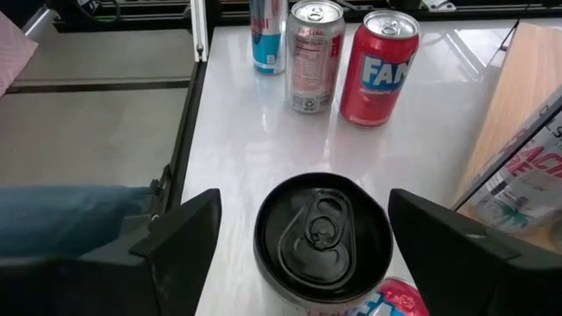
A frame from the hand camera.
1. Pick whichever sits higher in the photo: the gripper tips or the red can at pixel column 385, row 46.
The red can at pixel column 385, row 46
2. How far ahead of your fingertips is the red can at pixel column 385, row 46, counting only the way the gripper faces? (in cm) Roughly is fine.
20 centimetres
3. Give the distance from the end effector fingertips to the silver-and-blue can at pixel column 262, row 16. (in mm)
321 millimetres
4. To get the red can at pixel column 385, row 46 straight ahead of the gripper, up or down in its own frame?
Up
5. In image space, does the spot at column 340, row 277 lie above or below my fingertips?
Below
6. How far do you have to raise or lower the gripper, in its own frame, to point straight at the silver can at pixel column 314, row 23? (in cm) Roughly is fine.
Up 8 centimetres
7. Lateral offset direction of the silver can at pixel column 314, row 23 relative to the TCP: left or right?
Right
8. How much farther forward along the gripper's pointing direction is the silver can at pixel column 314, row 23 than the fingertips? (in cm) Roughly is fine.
22 centimetres
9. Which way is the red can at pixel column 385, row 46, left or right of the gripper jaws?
Right
